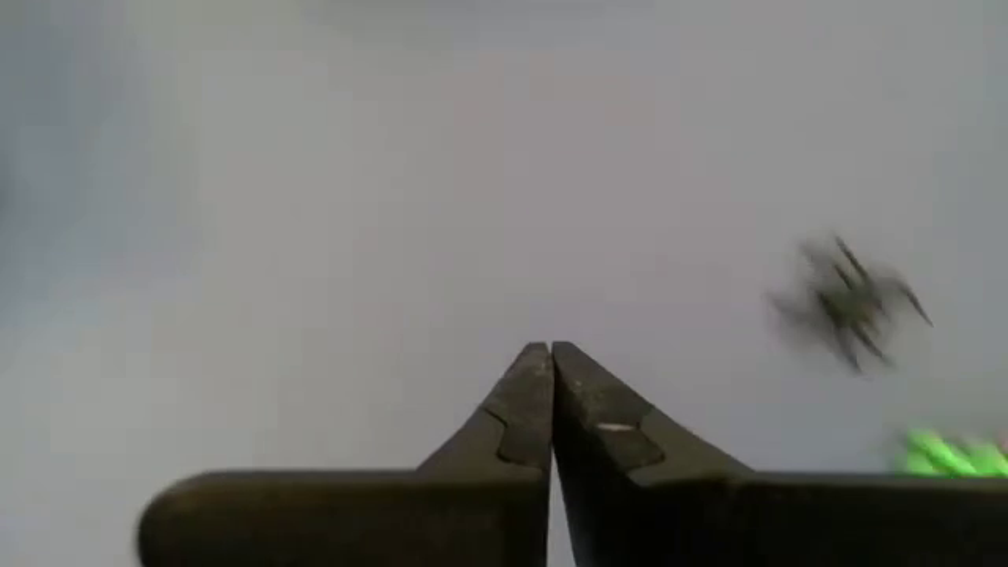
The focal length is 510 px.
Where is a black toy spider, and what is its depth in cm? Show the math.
Location: (856, 296)
Edges: (827, 320), (897, 277)
Size in pixels = √((897 - 827)² + (320 - 277)²) = 82 px
Actual size ≈ 2.1 cm
Distance from the camera = focal length × actual size / size in pixels = 510 × 2.1 / 82 = 13.1 cm
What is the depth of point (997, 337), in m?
0.129
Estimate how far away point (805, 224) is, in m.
0.139
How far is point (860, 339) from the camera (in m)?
0.134
